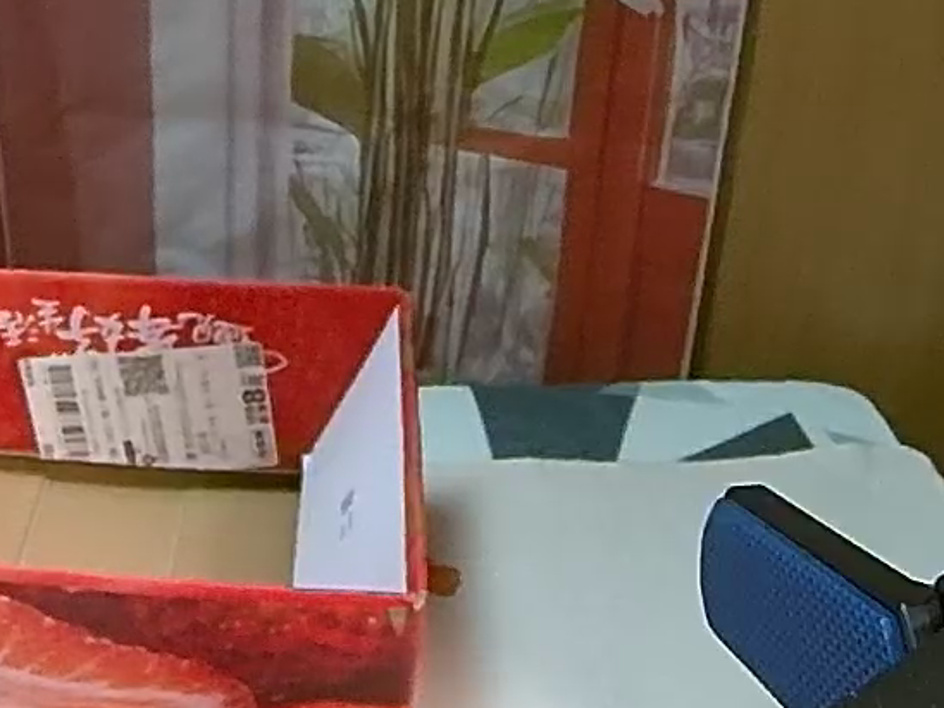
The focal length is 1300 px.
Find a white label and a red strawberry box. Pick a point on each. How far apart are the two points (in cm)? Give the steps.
White label: at (195, 402), depth ~ 67.4 cm
Red strawberry box: at (138, 502), depth ~ 67.7 cm
Offset across the image ~ 6.4 cm
Depth offset = 67.7 - 67.4 = 0.3 cm
Total distance = sqrt(offset across the image**2 + depth offset**2) = sqrt(6.4**2 + 0.3**2) = 6.4 cm
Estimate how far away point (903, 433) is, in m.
0.824
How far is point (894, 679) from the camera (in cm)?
7.3
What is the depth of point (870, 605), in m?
0.093
